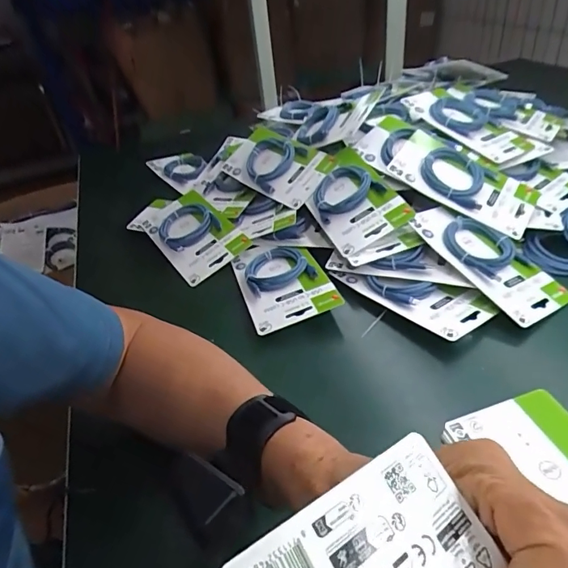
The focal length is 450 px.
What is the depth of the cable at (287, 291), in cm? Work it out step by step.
Edges: (249, 313), (331, 281)
Physical span ≈ 10.9 cm
Span in the image = sqrt((331 - 249)^2 + (313 - 281)^2) = 88 px
Distance from the camera = focal length * physical span / span in the image = 450 * 10.9 / 88 = 55.7 cm
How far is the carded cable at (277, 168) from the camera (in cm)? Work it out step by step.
Edges: (240, 146), (317, 186)
Physical span ≈ 13.1 cm
Span in the image = sqrt((317 - 240)^2 + (186 - 146)^2) = 87 px
Distance from the camera = focal length * physical span / span in the image = 450 * 13.1 / 87 = 67.8 cm
